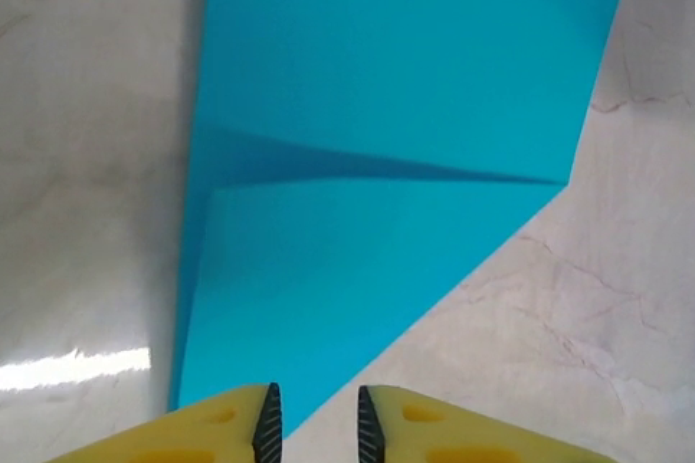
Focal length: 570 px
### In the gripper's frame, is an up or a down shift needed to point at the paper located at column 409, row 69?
Up

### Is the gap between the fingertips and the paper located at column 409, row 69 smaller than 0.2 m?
Yes

